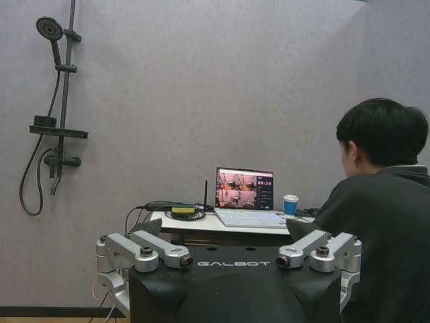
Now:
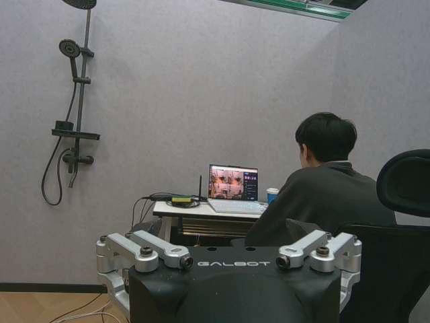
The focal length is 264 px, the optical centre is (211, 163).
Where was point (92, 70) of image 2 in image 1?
[79, 56]
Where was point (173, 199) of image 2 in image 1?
[173, 209]
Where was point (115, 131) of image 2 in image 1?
[106, 128]
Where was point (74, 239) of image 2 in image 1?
[58, 254]
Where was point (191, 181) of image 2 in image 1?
[195, 187]
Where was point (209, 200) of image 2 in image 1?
[216, 209]
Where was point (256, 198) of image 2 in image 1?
[271, 207]
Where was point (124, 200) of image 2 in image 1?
[117, 209]
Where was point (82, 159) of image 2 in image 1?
[67, 161]
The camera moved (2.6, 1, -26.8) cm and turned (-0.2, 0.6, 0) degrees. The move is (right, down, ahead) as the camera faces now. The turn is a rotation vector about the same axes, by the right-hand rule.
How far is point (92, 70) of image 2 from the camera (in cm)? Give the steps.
Same point in image 1: (79, 56)
Lens distortion: small
Corrected for the turn = (79, 56) rotated by (0.2, -0.6, 0) degrees = (75, 54)
Disparity in x = 75 - 92 = -17 px
Pixels from centre = 75 - 211 = -136 px
Depth = (focal length * move right - pixels from centre * move ahead) / disparity = (264 * 2.6 - (-136) * (-26.8)) / (-17) = (686.4 - 3644.8) / (-17) = -2958.4 / (-17) = 174.0 cm
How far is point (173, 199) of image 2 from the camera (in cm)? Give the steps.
Same point in image 1: (173, 209)
Lens distortion: small
Corrected for the turn = (173, 209) rotated by (0.2, -0.6, 0) degrees = (170, 208)
Disparity in y = 208 - 199 = 9 px, too small to triangulate
Estimated depth ≈ 155.2 cm
